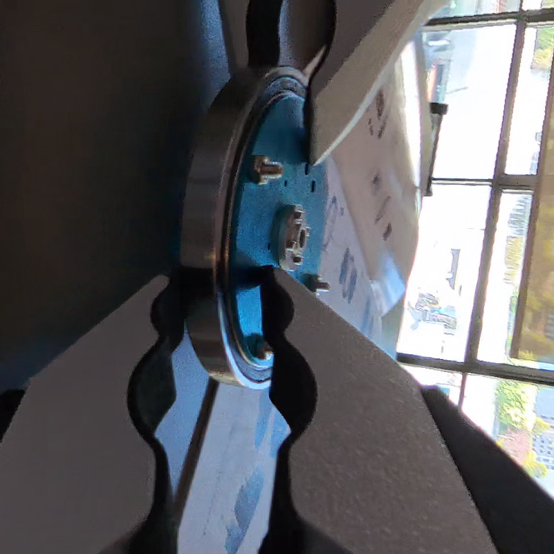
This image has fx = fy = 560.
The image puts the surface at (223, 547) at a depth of 8.5 inches.
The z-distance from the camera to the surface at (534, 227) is 139.8 inches.
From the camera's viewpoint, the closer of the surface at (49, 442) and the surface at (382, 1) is the surface at (49, 442).
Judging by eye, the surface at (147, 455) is 3.1 inches from the camera.
